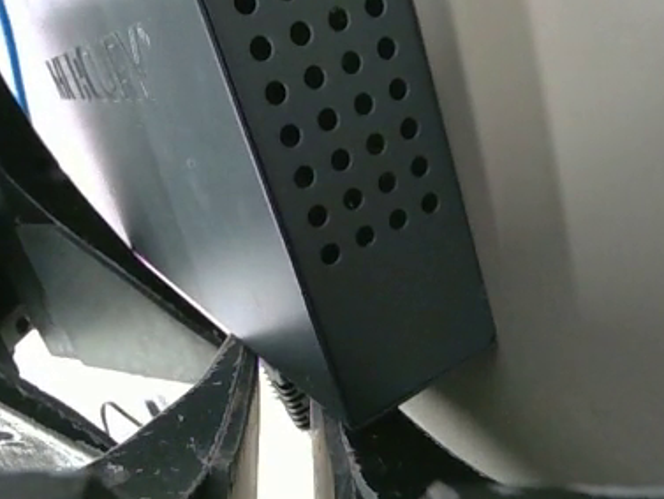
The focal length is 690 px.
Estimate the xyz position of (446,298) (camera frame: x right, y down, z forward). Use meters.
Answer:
(0.015, 0.006, 0.092)

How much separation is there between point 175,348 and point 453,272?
0.381 ft

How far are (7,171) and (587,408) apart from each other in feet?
0.508

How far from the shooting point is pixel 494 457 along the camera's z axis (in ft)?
0.395

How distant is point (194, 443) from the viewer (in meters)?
0.083

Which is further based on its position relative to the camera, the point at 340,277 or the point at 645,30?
the point at 340,277

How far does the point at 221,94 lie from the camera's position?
0.076 m

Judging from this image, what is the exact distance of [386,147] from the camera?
0.083 m

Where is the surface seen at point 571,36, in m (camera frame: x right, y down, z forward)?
(0.024, -0.021, 0.068)

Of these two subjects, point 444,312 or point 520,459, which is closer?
point 444,312

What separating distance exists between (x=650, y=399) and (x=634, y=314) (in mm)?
12

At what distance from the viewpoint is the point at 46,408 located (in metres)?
0.151

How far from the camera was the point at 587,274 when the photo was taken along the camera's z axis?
0.081 metres

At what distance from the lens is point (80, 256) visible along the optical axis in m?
0.182

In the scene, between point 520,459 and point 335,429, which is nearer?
point 335,429

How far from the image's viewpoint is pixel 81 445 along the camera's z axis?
0.151m

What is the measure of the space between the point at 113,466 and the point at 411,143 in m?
0.051

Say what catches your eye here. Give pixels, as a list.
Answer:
- ribbed plug (300,408)
